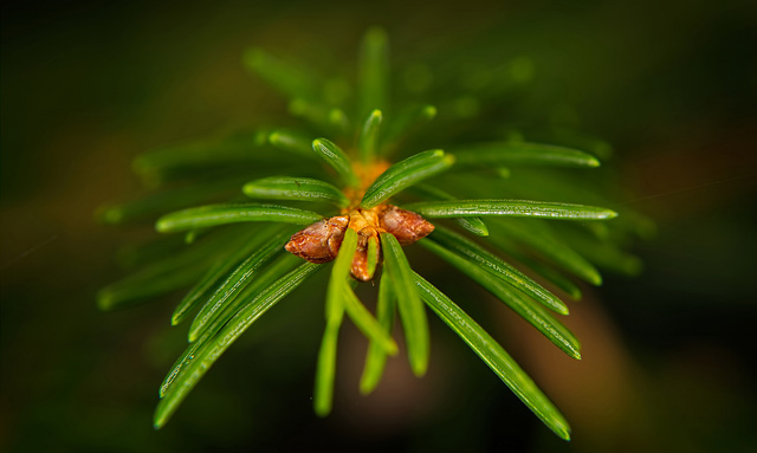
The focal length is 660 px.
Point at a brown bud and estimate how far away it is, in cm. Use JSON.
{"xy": [319, 240], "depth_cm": 5.8}
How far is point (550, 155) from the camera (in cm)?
6.7
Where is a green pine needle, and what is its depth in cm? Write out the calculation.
Pixel: (510, 209)
Endpoints: (406, 207), (616, 214)
Apparent span = √((616 − 406)² + (214 − 207)²) = 210 px
Real span ≈ 1.8 cm
Distance from the camera = focal length × real span ÷ apparent span = 660 × 1.8 ÷ 210 = 5.7 cm
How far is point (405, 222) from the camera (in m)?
0.06
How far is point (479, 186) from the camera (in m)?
0.08
